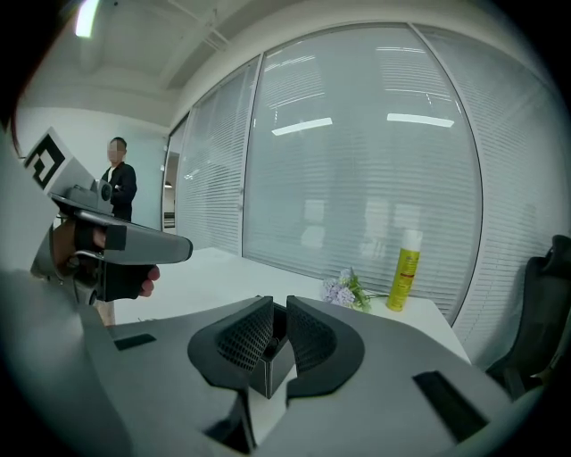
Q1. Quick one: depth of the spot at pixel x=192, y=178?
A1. 999 millimetres.

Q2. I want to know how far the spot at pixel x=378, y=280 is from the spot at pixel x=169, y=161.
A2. 2739 millimetres.

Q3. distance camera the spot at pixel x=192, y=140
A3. 1021 millimetres.

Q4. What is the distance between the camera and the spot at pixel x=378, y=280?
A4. 415 millimetres.

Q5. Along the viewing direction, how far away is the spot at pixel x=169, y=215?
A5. 1749 millimetres.

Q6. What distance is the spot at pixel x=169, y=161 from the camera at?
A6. 1587 millimetres.

